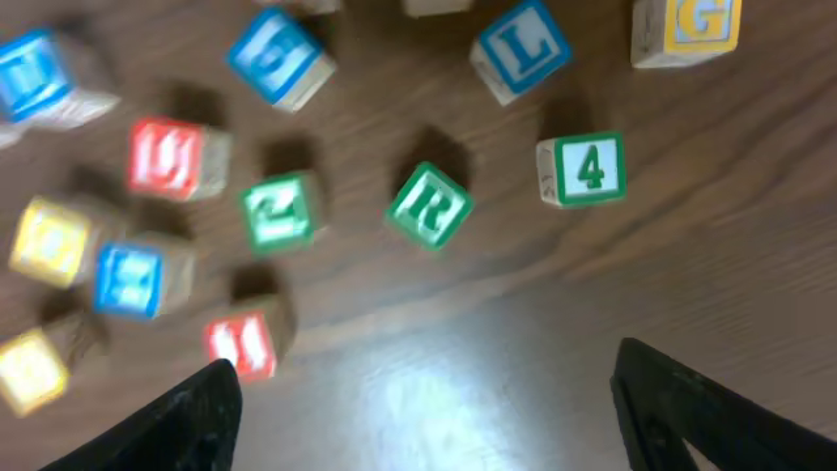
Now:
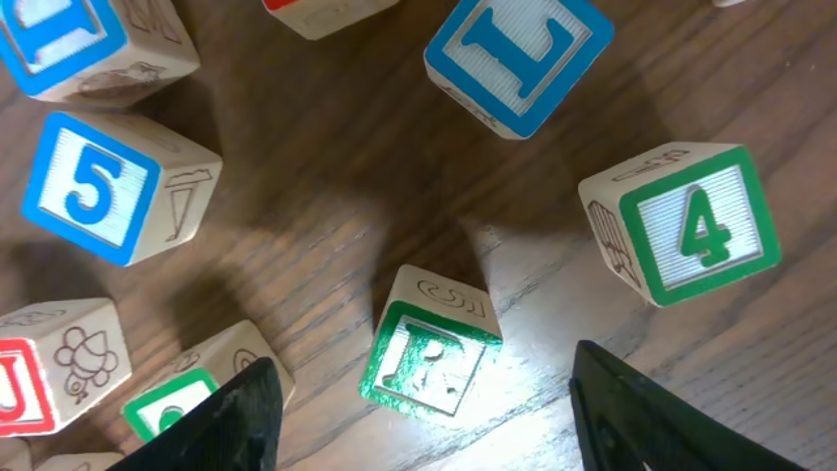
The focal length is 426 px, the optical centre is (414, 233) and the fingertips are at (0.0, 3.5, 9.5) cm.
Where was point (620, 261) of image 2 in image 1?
[548, 184]
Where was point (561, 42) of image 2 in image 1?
[545, 53]
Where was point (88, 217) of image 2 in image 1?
[260, 73]
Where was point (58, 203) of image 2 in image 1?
[247, 59]
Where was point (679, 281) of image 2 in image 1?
[573, 194]
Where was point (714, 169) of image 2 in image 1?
[605, 138]
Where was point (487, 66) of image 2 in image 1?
[507, 52]
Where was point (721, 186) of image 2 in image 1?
[605, 148]
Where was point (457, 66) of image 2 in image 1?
[492, 48]
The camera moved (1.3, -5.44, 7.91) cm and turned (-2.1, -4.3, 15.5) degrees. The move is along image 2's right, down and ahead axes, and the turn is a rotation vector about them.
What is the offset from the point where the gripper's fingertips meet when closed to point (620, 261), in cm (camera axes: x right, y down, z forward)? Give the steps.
Same point in image 1: (548, 184)
Lens distortion: small
With the camera's turn undone = (548, 184) rotated by (2.1, 4.3, -15.5) degrees = (564, 127)
Disparity in y = 127 - 261 = -134 px
Pixels from centre = 127 - 233 = -106 px
Depth = (focal length × move down - pixels from centre × move ahead) / disparity = (426 × (-5.44) - (-106) × 7.91) / (-134) = (-2317.44 - (-838.46)) / (-134) = -1478.98 / (-134) = 11.0 cm
Right of the camera = (x - centre x) × depth / focal length = (620 - 414) × 11.0 / 426 = 5.3 cm
Down from the camera = (y - centre y) × depth / focal length = (261 - 233) × 11.0 / 426 = 0.7 cm
From the fingertips = (right, down, depth) - fingertips = (5.3, 0.7, 11.0) - (0.0, 3.5, 9.5) = (5.3, -2.8, 1.5) cm
Is that point where the fingertips would close? no
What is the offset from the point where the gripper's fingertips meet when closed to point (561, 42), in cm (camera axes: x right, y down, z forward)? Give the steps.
Same point in image 1: (545, 53)
Lens distortion: small
With the camera's turn undone = (545, 53) rotated by (2.1, 4.3, -15.5) degrees = (525, -4)
Disparity in y = -4 - 42 = -46 px
Pixels from centre = -4 - 233 = -237 px
Depth = (focal length × move down - pixels from centre × move ahead) / disparity = (426 × (-5.44) - (-237) × 7.91) / (-46) = (-2317.44 - (-1874.67)) / (-46) = -442.77 / (-46) = 9.6 cm
Right of the camera = (x - centre x) × depth / focal length = (561 - 414) × 9.6 / 426 = 3.3 cm
Down from the camera = (y - centre y) × depth / focal length = (42 - 233) × 9.6 / 426 = -4.3 cm
From the fingertips = (right, down, depth) - fingertips = (3.3, -4.3, 9.6) - (0.0, 3.5, 9.5) = (3.3, -7.8, 0.1) cm
Is that point where the fingertips would close? no
